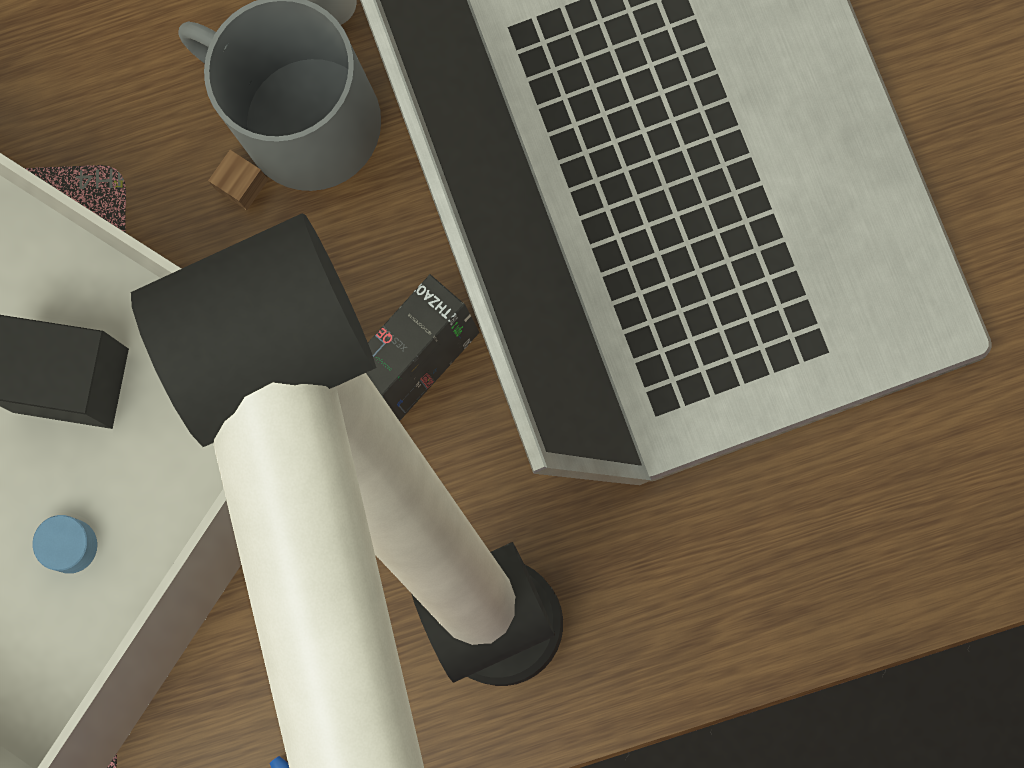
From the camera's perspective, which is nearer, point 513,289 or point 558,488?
point 513,289

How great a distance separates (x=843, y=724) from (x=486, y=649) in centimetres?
108.9

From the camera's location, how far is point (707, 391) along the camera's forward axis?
124.4cm

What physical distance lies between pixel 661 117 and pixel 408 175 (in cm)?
16.2

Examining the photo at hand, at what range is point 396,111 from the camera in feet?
4.277

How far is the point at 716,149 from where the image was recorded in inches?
49.99

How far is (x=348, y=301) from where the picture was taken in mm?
692

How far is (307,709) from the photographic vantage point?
66.1 cm

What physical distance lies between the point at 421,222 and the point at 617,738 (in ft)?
1.111

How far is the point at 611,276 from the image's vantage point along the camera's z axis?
126.1cm

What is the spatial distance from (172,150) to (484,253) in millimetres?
305

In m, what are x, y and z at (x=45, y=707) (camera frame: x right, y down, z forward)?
(-0.282, 0.196, 1.254)

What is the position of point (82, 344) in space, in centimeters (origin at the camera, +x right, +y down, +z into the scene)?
(-25.5, -2.3, 123.0)

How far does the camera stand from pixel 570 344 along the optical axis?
1188 mm

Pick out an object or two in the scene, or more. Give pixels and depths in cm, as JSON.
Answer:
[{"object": "laptop", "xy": [676, 219], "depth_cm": 126.4}, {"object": "mug", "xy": [290, 91], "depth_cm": 130.8}]

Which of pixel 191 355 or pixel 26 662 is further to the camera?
pixel 26 662

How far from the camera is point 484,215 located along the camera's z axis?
1.126 m
